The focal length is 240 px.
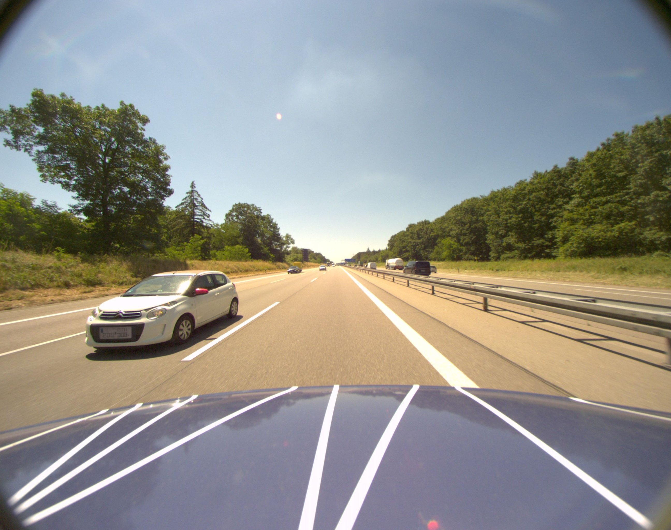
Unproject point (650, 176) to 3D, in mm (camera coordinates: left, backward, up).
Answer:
(-36149, -27172, 10477)

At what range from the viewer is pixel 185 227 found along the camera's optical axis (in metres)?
38.9

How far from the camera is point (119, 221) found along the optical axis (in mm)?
22354

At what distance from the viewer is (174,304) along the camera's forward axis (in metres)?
4.82

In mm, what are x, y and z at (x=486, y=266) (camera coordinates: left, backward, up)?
(-25531, -40315, 127)

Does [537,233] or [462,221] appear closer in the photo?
[537,233]

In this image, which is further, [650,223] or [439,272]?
[650,223]

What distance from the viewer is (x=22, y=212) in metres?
15.3

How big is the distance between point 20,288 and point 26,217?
7213 millimetres

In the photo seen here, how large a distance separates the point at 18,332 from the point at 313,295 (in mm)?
9658

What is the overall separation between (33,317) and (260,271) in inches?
1464

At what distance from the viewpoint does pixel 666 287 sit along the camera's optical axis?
55.1ft

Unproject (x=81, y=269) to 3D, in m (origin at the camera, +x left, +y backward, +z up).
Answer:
(16.84, -15.52, -0.11)

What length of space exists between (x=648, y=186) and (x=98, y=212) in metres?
64.4

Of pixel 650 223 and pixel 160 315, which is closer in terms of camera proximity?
pixel 160 315

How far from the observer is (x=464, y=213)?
68.7m

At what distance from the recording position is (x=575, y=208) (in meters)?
34.6

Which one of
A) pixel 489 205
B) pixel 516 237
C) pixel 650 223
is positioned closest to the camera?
pixel 650 223

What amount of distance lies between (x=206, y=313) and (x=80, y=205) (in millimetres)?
29417

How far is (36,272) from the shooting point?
43.5 feet

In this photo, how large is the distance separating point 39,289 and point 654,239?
176 feet

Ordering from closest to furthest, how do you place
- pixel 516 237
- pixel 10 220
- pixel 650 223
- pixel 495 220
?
1. pixel 10 220
2. pixel 650 223
3. pixel 516 237
4. pixel 495 220

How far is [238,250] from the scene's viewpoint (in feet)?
155
